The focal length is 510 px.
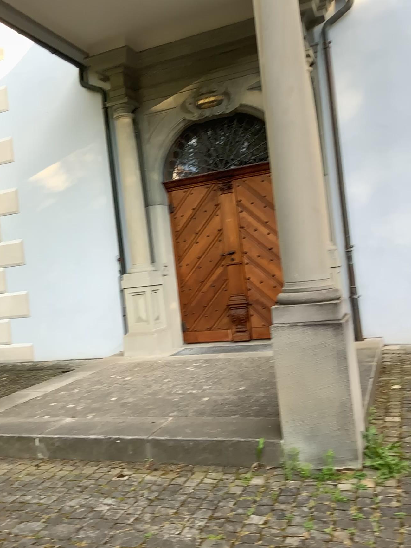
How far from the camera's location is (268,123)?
9.92 ft

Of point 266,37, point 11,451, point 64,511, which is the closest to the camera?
point 64,511

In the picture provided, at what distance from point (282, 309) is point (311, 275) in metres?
0.25

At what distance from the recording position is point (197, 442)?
3.16 meters

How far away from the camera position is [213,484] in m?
2.82

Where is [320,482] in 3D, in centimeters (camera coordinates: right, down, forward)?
(61, 110, 269)

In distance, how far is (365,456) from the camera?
289 cm

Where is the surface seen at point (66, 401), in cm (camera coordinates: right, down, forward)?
(-120, 110, 439)

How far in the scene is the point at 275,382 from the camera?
303 centimetres

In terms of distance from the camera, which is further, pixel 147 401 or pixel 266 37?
pixel 147 401

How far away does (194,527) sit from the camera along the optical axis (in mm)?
2390

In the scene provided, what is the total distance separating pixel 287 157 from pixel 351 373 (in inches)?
50.5

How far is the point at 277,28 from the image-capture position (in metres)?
2.94

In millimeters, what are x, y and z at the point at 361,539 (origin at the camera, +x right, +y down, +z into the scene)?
(655, 1118, 2159)

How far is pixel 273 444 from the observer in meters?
3.04

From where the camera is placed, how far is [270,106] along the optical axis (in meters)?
3.00

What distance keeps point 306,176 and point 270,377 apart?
6.92 feet

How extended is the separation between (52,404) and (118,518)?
2.00 meters

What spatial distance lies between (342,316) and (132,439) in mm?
1597

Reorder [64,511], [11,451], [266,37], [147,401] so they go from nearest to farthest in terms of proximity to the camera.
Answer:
[64,511] < [266,37] < [11,451] < [147,401]

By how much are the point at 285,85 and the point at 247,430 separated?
212 centimetres
